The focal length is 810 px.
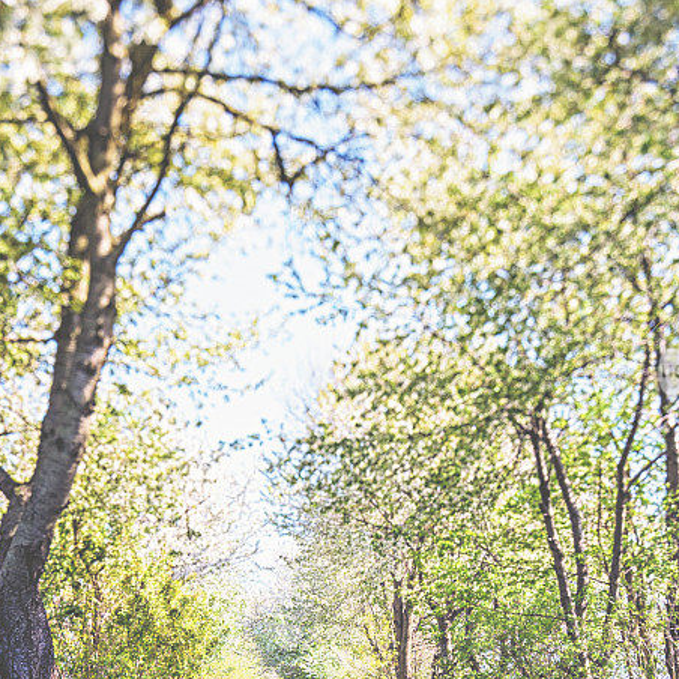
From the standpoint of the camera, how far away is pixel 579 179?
26.5 feet

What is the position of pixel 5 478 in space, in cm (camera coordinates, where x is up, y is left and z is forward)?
(-211, 501, 1243)

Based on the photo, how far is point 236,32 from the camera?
10.00 metres

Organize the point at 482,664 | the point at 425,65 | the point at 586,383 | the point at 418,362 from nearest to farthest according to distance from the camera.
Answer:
the point at 425,65 → the point at 418,362 → the point at 586,383 → the point at 482,664

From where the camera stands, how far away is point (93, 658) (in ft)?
70.1

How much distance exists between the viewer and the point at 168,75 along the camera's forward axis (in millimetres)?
10575

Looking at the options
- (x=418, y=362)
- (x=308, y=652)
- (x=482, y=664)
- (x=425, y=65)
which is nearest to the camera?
(x=425, y=65)

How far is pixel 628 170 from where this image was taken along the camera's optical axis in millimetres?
7842

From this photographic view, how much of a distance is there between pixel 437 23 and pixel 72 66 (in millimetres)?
3544

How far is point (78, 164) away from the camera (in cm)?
935

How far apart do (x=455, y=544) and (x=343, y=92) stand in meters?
12.9

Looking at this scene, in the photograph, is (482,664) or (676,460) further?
(482,664)

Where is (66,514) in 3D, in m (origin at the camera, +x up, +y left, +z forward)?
(-3.65, 5.64, 17.03)

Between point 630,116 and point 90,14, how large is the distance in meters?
5.01

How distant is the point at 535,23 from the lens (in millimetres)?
7559

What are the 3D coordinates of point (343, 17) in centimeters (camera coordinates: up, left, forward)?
(355, -6, 909)

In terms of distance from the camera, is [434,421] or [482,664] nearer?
[434,421]

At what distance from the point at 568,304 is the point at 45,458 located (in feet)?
21.7

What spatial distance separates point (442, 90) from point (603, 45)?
1.90 m

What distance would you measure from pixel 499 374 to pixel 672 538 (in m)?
8.65

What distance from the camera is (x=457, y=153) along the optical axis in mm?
9046

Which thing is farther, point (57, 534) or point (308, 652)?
point (308, 652)

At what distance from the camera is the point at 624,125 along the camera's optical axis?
7.57 meters
